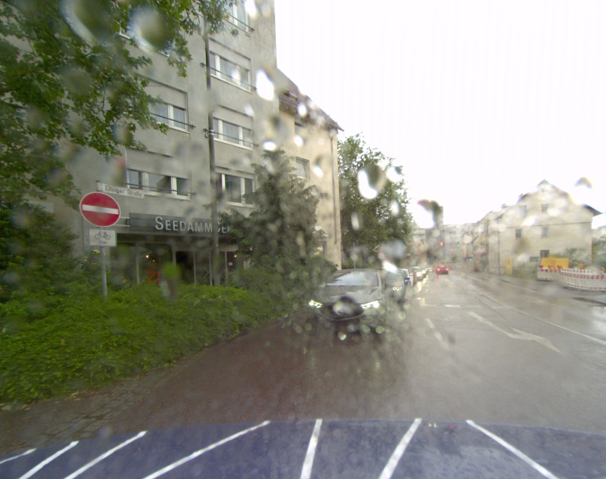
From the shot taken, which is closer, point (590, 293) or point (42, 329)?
point (42, 329)

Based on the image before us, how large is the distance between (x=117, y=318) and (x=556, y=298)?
94.1 ft

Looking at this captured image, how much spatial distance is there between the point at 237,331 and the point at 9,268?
3906mm

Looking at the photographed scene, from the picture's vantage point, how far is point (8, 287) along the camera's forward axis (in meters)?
4.57

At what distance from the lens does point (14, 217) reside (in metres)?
5.30

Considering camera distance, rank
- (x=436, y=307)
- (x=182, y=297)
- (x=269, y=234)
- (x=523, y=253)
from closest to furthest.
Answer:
(x=182, y=297), (x=269, y=234), (x=436, y=307), (x=523, y=253)

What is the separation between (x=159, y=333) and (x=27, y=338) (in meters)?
1.61

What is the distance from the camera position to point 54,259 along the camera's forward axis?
18.7ft

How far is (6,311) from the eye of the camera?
4377 millimetres

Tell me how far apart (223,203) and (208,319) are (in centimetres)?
786

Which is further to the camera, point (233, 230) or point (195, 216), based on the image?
point (195, 216)

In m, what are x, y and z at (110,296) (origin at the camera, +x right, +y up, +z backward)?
(-3.88, -1.18, -6.13)

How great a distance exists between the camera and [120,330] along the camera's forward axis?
468 cm

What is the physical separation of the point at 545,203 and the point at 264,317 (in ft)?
139

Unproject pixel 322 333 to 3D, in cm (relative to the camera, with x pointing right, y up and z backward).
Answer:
(49, -225, -681)

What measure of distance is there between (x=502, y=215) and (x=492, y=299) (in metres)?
29.2

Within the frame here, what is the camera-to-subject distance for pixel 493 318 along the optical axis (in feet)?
28.5

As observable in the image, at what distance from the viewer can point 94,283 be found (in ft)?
20.4

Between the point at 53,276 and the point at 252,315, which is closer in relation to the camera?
the point at 53,276

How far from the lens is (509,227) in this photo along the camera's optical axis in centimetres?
3659

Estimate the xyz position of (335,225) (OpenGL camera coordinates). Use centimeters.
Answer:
(246, 98, -2115)

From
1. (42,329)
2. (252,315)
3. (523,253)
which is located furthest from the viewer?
(523,253)

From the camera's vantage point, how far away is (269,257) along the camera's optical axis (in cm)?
1041
